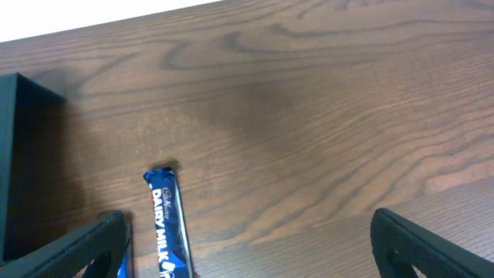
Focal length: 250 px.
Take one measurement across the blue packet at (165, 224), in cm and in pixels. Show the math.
Real span ≈ 3.4 cm
Endpoints: (155, 226), (184, 221)
Apparent span = sqrt((184 - 155)^2 + (226 - 221)^2) = 29 px
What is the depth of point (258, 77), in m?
0.35
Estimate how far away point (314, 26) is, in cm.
37.9
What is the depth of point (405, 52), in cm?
36.9
